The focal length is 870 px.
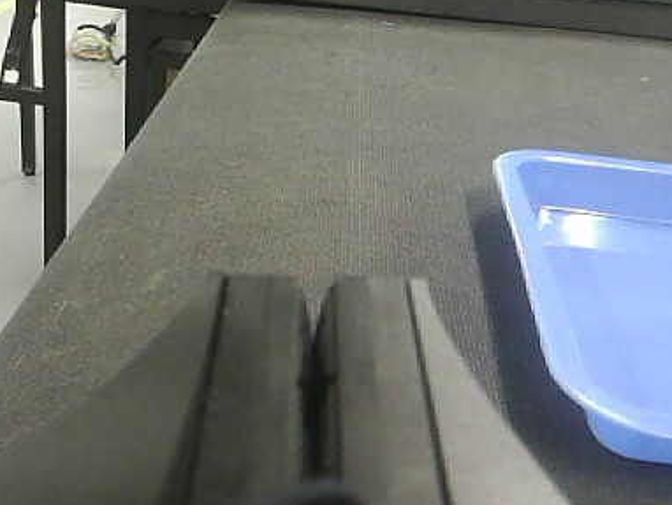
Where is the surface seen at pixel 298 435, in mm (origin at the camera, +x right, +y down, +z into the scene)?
(-4, 17, 85)

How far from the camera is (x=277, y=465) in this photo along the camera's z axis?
8.0 centimetres

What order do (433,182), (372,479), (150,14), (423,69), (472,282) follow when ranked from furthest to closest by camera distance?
(150,14) → (423,69) → (433,182) → (472,282) → (372,479)

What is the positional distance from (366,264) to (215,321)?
0.347 metres

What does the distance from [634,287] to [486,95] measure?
32.1 cm

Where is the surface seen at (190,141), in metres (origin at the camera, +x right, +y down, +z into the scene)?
(-0.098, -0.074, 0.576)

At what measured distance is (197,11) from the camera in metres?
1.188

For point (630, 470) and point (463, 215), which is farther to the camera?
point (463, 215)

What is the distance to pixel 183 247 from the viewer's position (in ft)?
1.442

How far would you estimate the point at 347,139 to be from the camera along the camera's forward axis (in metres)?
0.607

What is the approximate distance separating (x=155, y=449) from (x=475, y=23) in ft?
3.138

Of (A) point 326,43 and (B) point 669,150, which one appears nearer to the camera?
(B) point 669,150

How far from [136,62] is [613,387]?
3.451 feet

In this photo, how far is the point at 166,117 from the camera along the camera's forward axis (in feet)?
2.029

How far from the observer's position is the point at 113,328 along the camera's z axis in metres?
0.369

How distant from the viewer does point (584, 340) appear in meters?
0.406

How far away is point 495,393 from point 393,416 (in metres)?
0.281

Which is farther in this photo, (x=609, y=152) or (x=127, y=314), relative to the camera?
(x=609, y=152)

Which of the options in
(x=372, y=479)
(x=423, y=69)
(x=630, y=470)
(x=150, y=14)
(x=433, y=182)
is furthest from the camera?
(x=150, y=14)

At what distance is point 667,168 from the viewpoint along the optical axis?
0.537 meters

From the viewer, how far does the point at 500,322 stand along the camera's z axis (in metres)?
0.404

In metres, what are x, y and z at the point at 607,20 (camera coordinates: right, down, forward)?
(0.303, -0.260, 0.965)

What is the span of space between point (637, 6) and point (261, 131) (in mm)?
553
